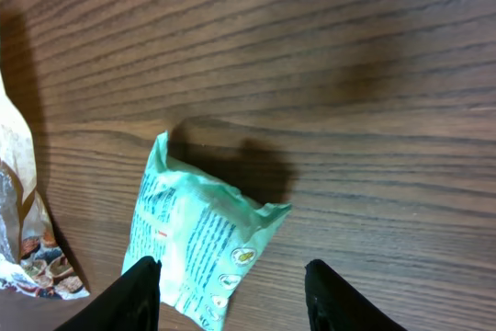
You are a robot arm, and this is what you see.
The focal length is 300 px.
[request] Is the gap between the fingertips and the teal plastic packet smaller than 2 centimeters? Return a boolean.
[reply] false
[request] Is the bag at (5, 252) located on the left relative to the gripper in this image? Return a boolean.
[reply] true
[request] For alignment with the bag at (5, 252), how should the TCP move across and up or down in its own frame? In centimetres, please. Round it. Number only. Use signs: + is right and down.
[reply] (-17, 7)
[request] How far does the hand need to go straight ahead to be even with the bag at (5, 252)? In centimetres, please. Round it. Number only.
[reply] 9
